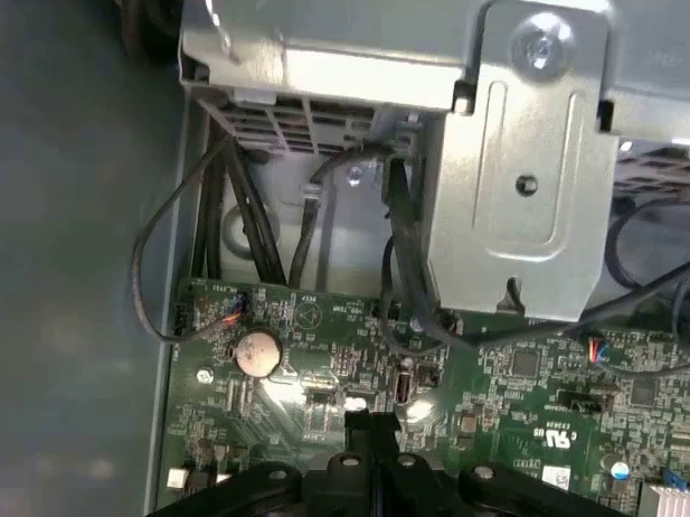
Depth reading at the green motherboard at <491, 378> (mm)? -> From where the picture was taken, the green motherboard at <491, 378> is about 207 millimeters away.
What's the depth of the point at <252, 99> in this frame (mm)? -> Relative to the camera, the point at <252, 99> sits at a depth of 127 millimeters.
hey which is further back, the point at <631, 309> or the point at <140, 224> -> For the point at <631, 309> versus the point at <140, 224>, the deeper object is the point at <631, 309>.
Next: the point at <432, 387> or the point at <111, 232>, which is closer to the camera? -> Between the point at <432, 387> and the point at <111, 232>, the one more in the foreground is the point at <111, 232>.
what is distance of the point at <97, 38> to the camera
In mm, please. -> The distance from the camera to the point at <97, 38> is 123 millimeters.
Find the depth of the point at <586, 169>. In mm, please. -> The point at <586, 169> appears at a camera distance of 120 millimeters.
